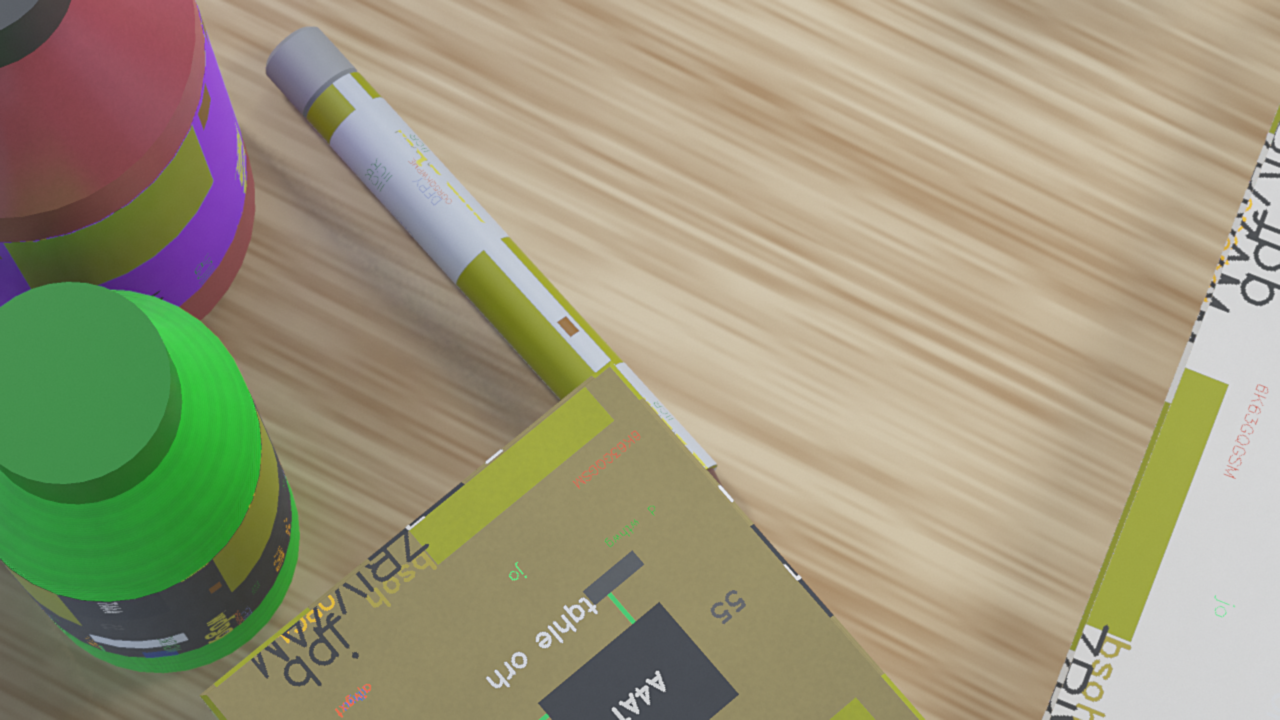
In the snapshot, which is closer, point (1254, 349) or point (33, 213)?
point (33, 213)

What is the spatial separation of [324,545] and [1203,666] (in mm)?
151

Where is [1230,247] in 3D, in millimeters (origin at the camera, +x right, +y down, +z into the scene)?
(105, -20, 604)

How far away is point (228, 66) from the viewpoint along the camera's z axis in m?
0.614

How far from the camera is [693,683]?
456 mm

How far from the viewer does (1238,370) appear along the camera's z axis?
22.62 inches

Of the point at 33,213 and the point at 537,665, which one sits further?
the point at 33,213

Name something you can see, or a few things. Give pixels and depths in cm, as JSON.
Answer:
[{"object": "marker", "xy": [448, 220], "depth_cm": 59.3}]

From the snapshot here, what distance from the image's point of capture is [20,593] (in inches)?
23.16

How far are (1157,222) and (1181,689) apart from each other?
91mm

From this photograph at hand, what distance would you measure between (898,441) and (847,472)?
1.1cm

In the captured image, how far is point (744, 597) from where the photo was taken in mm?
459

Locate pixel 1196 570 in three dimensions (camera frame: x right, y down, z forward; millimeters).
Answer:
(92, 35, 565)

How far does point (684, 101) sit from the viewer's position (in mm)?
612

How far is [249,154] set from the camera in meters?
0.609

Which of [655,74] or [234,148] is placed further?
[655,74]

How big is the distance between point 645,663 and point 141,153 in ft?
0.402

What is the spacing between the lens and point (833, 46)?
615mm
